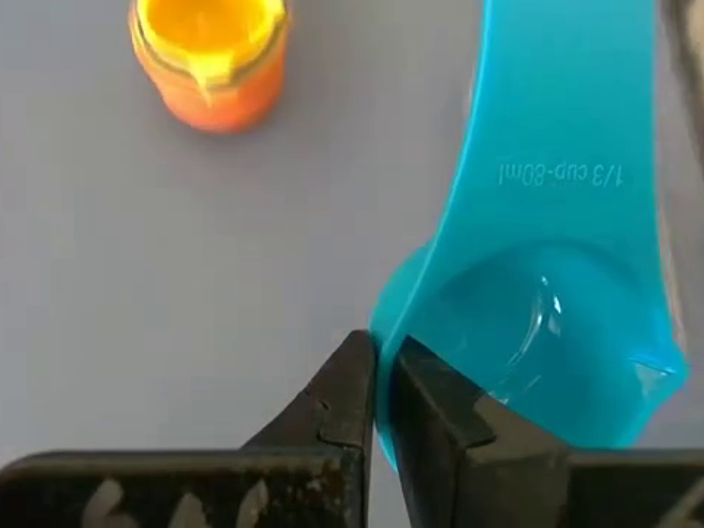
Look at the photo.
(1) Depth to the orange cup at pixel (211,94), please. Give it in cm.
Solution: About 24.9 cm.
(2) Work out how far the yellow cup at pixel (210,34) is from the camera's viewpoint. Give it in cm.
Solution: About 25.5 cm.
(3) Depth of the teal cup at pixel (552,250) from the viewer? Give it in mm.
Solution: About 102 mm.
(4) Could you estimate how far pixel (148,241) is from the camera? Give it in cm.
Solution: About 27.8 cm.
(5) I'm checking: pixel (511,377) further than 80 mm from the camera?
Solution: Yes.
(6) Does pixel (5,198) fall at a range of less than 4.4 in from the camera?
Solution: No.
